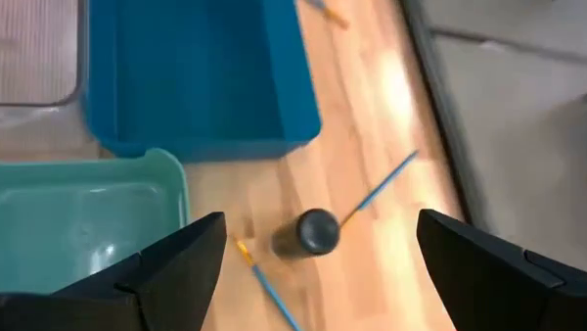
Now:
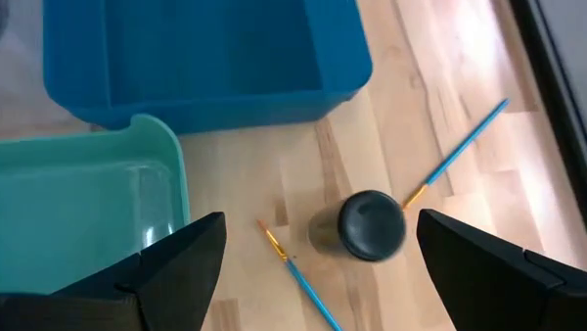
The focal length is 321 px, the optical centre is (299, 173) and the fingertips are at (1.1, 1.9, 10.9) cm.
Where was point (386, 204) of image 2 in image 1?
[331, 219]
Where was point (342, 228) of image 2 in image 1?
[300, 233]
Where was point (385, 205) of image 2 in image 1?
[330, 220]
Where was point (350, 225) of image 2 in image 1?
[305, 231]
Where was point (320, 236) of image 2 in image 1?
[279, 245]
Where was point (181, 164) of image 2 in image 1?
[185, 187]
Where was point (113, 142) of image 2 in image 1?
[128, 167]
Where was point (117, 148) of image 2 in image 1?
[127, 172]
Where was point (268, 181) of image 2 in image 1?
[239, 204]
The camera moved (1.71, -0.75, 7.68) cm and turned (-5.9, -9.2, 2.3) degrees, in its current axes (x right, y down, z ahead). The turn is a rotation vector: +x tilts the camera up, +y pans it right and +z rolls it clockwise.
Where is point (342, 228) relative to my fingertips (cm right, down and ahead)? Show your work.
In image 1: (300, 233)
Lens distortion: small
Without the rotation = (300, 233) rotated by (5.9, 9.2, -2.3) degrees = (353, 199)
Disparity in y = 199 - 228 = -29 px
Pixels from centre = 199 - 173 = 26 px
Depth = (focal length * move down - pixels from centre * move ahead) / disparity = (321 * (-0.75) - 26 * 7.68) / (-29) = (-240.75 - 199.68) / (-29) = -440.43 / (-29) = 15.2 cm
Right of the camera = (x - centre x) * depth / focal length = (342 - 299) * 15.2 / 321 = 2.0 cm
Down from the camera = (y - centre y) * depth / focal length = (228 - 173) * 15.2 / 321 = 2.6 cm
Offset = (right, down, depth) - fingertips = (2.0, 2.6, 15.2) - (1.1, 1.9, 10.9) = (0.9, 0.7, 4.3) cm
Between the fingers? no
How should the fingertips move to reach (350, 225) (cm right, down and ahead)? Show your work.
In image 1: (305, 231)
Lens distortion: small
Without the rotation = (305, 231) rotated by (5.9, 9.2, -2.3) degrees = (358, 197)
Disparity in y = 197 - 225 = -28 px
Pixels from centre = 197 - 173 = 24 px
Depth = (focal length * move down - pixels from centre * move ahead) / disparity = (321 * (-0.75) - 24 * 7.68) / (-28) = (-240.75 - 184.32) / (-28) = -425.07 / (-28) = 15.2 cm
Right of the camera = (x - centre x) * depth / focal length = (350 - 299) * 15.2 / 321 = 2.4 cm
Down from the camera = (y - centre y) * depth / focal length = (225 - 173) * 15.2 / 321 = 2.5 cm
Offset = (right, down, depth) - fingertips = (2.4, 2.5, 15.2) - (1.1, 1.9, 10.9) = (1.3, 0.6, 4.3) cm
Between the fingers? no
